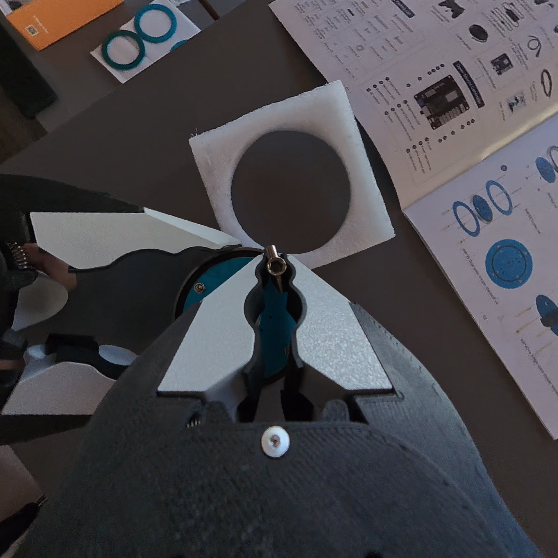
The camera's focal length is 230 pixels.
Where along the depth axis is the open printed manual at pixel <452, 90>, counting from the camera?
Approximately 18.0 cm.

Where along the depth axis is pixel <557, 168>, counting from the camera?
Approximately 19.3 cm.

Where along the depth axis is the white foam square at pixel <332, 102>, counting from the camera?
Approximately 16.1 cm.

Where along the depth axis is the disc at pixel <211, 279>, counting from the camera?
Approximately 15.4 cm.

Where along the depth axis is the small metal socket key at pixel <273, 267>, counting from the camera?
Approximately 12.5 cm.

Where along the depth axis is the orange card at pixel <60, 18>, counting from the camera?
Approximately 63.4 cm.

